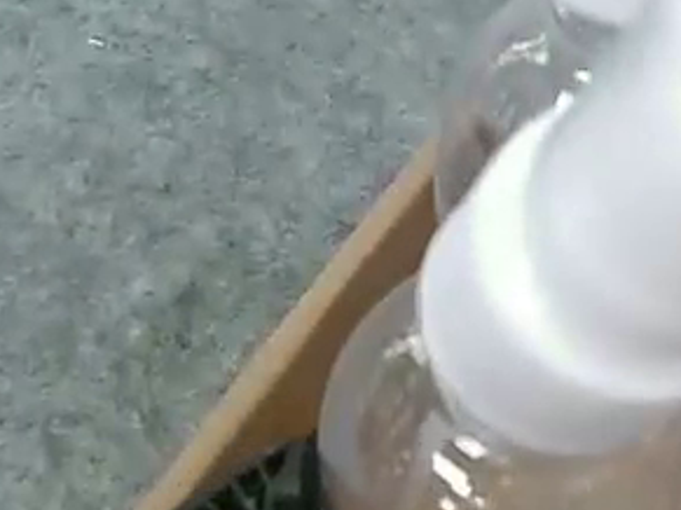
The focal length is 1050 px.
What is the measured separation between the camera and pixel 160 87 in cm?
25.6

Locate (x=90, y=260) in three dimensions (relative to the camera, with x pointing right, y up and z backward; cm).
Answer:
(-5.3, -0.1, -22.9)

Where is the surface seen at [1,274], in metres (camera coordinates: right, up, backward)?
(-0.070, -0.004, -0.228)

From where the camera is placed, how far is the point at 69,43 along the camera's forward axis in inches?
10.44

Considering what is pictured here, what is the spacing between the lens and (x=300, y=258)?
22.8 centimetres

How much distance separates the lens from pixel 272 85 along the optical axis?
0.26 m

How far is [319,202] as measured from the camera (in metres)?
0.24

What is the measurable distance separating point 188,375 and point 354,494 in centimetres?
10.0

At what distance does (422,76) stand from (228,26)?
5.1 cm

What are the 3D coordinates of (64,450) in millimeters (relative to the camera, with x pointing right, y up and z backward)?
(-52, -37, -205)

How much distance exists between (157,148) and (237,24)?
0.04 m

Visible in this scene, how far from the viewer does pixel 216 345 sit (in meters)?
0.22

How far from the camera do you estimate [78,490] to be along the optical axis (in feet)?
0.66

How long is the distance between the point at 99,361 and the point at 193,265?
2.8cm

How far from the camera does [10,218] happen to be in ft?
0.78

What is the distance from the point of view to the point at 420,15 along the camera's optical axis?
0.873ft

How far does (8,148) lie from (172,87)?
3.9cm

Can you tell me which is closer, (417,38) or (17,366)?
(17,366)

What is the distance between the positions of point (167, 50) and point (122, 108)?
20 millimetres
